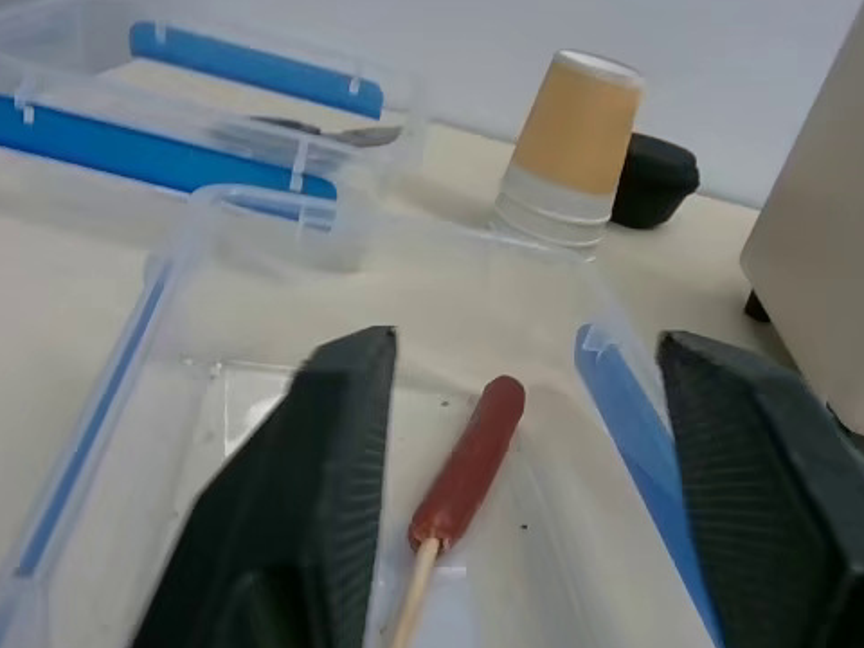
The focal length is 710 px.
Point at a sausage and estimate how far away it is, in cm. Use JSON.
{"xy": [463, 483], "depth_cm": 21.3}
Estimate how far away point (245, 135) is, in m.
0.304
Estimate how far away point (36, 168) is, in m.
0.317
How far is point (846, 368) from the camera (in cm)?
29.1
